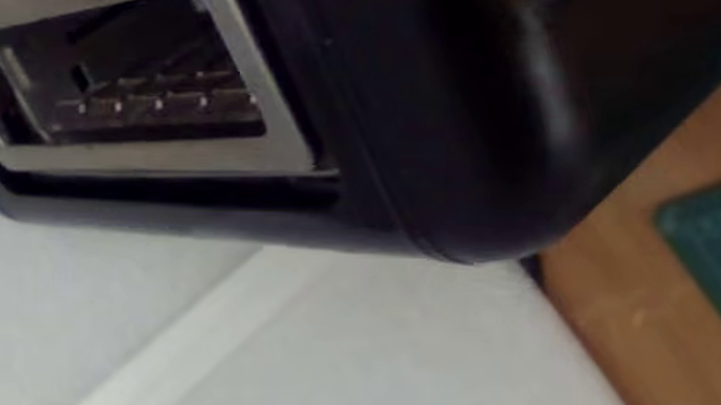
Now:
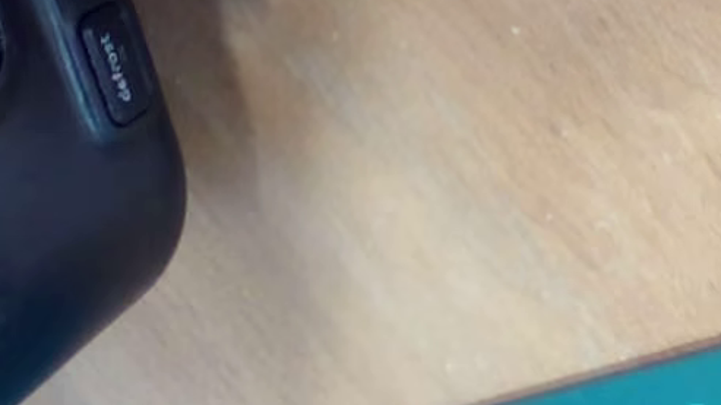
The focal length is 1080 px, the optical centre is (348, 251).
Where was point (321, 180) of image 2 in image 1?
out of view
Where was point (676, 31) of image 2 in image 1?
out of view
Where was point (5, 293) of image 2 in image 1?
out of view
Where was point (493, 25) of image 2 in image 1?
out of view
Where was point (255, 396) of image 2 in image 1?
out of view
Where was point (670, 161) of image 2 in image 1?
out of view
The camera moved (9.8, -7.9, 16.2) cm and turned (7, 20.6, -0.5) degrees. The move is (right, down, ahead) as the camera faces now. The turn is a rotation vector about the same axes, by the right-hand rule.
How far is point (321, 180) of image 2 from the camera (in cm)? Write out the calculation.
Same point in image 1: out of view, so can't triangulate
Estimated depth ~ 32.7 cm
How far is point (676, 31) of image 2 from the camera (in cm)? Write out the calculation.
Same point in image 1: out of view, so can't triangulate
Estimated depth ~ 25.9 cm
